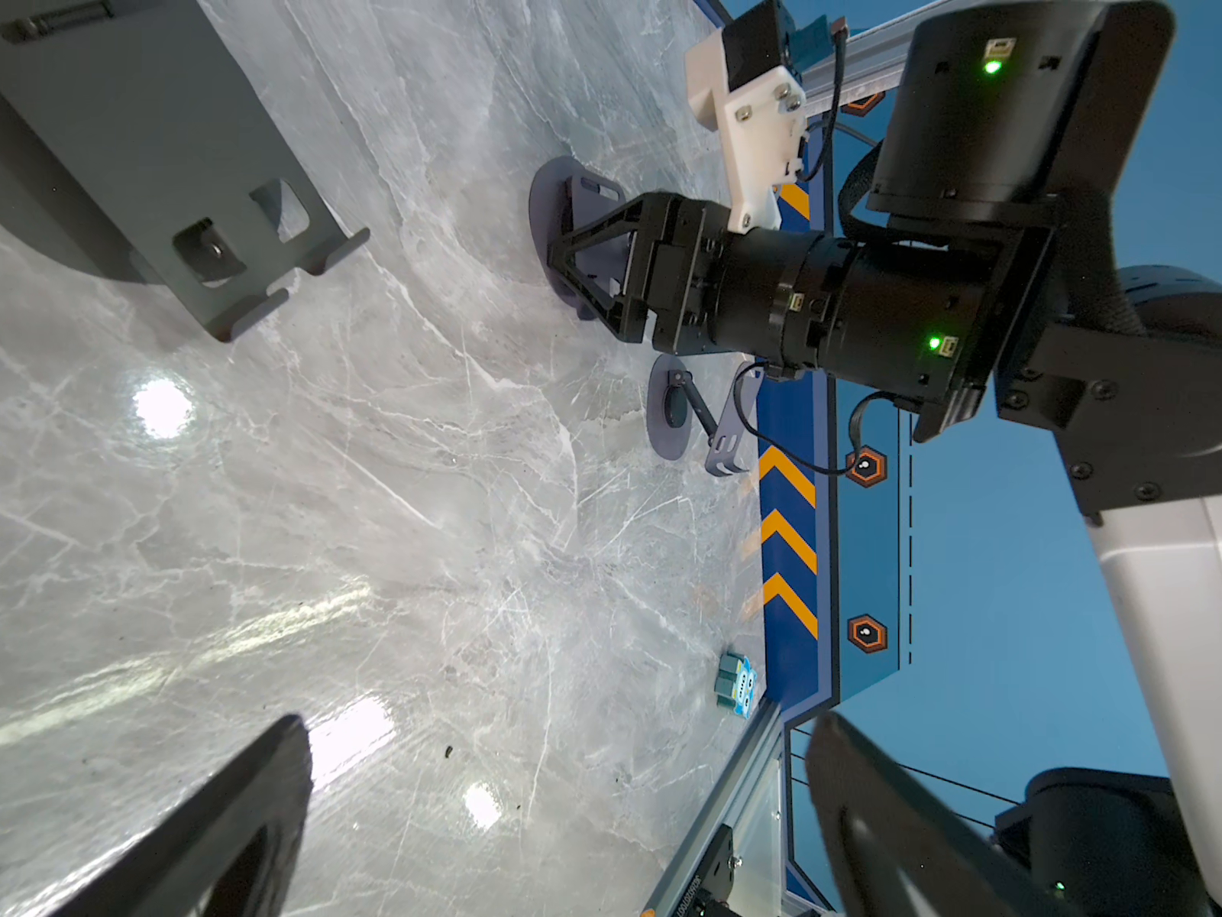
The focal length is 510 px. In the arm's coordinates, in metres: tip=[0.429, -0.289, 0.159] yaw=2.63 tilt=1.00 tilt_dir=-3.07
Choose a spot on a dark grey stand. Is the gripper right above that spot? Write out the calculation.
Dark grey stand: pixel (164, 160)
Going straight down, the gripper lands at: (246, 609)
Offset right in the picture ≈ -0.030 m
Offset up in the picture ≈ 0.127 m
Picture right, in the arm's axes = (cos(yaw), sin(yaw)) = (cos(2.63), sin(2.63)) = (-0.872, 0.490)
Picture up, in the arm's axes = (-sin(yaw), cos(yaw)) = (-0.490, -0.872)
Move = offset right · picture right + offset up · picture up = -0.030 · (-0.872, 0.490) + 0.127 · (-0.490, -0.872) = (-0.036, -0.125) m
Target = tip + move = (0.429, -0.289) + (-0.036, -0.125) = (0.393, -0.414) m
Distance to move = √((-0.036)² + (-0.125)²) = 0.130 m
Lined up (within 0.02 m)? 0.130 ≥ 0.02, so no
